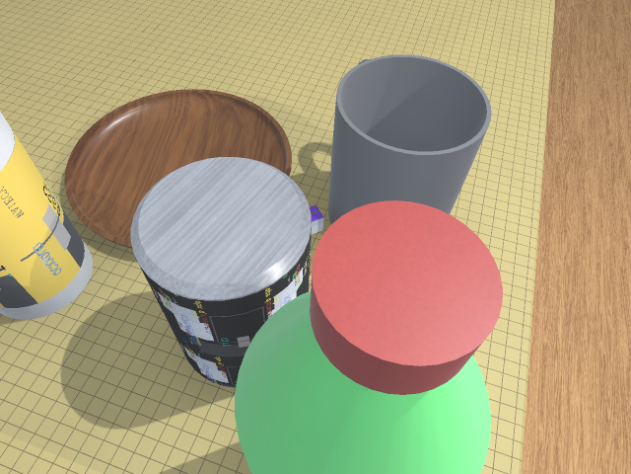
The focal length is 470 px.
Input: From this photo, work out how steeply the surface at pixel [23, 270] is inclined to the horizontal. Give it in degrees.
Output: 90 deg
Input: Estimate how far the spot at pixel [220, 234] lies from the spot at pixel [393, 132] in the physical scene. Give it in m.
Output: 0.184 m
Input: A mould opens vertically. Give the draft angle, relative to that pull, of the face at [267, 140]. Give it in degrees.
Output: 70 deg
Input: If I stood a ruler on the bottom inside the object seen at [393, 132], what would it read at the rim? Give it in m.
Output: 0.091 m
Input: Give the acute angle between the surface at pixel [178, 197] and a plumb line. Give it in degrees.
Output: 90 deg
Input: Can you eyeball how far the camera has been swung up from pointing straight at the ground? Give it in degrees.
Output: 36 deg
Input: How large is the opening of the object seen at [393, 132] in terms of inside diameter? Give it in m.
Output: 0.080 m
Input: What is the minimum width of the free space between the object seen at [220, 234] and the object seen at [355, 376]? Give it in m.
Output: 0.025 m
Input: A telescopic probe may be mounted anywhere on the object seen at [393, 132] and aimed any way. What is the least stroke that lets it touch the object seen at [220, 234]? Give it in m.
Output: 0.051 m
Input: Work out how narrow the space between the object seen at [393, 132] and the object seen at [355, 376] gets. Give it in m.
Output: 0.102 m
